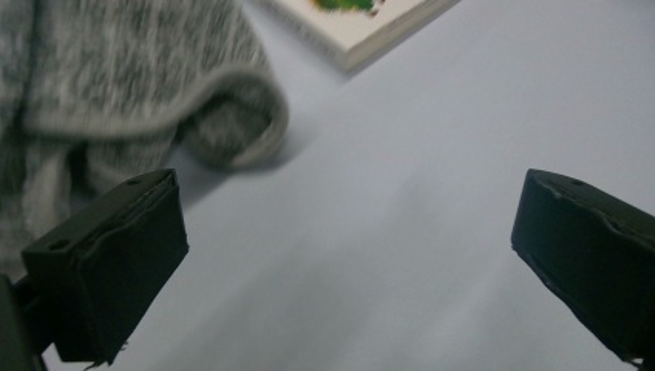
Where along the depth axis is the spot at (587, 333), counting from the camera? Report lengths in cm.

approx. 12.5 cm

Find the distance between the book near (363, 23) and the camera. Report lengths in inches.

approx. 7.6 in

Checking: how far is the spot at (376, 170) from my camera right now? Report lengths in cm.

approx. 15.5 cm

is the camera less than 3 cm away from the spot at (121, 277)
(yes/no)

no

